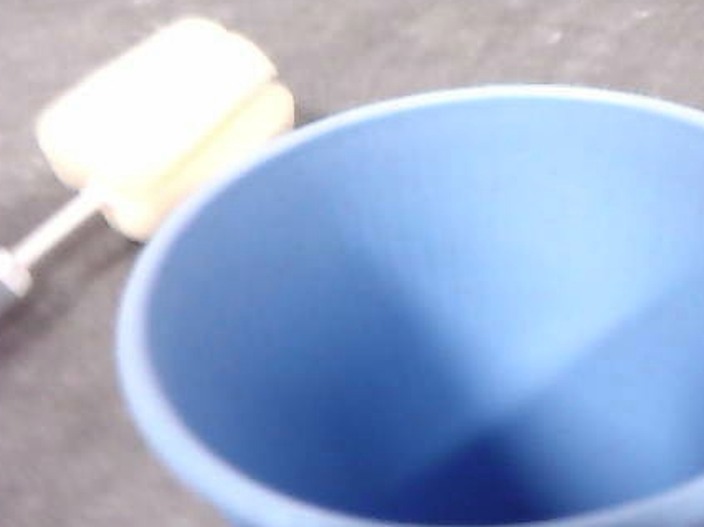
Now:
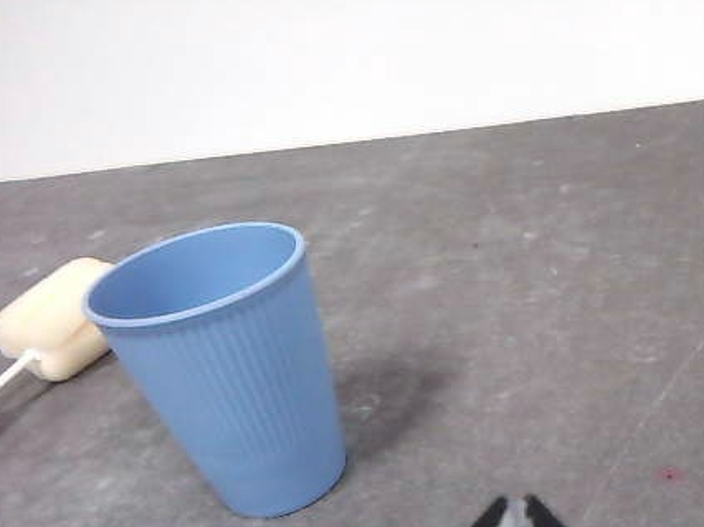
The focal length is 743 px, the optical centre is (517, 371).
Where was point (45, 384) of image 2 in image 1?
[122, 242]
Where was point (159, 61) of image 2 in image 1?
out of view
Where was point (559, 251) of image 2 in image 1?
out of view
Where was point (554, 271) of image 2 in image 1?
out of view
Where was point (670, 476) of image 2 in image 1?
out of view
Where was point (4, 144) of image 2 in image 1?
out of view
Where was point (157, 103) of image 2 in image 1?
out of view
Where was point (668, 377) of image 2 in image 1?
out of view
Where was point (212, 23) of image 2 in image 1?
out of view
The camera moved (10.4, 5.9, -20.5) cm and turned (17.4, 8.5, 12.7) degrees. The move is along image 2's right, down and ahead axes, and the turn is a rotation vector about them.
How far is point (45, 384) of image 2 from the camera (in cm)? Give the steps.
In image 1: (122, 242)
Lens distortion: small
Without the rotation = (122, 242) rotated by (-17.4, -8.5, -12.7) degrees = (-34, 580)
Shift in y = 580 - 384 = 196 px
Pixels from centre = 580 - 371 = 209 px
Depth = (focal length * move down - pixels from centre * move ahead) / shift = (743 * 5.9 - 209 * (-20.5)) / 196 = (4383.7 - (-4284.5)) / 196 = 8668.2 / 196 = 44.2 cm
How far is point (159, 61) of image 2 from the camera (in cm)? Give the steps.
In image 1: out of view, so can't triangulate
Estimated depth ~ 76.0 cm
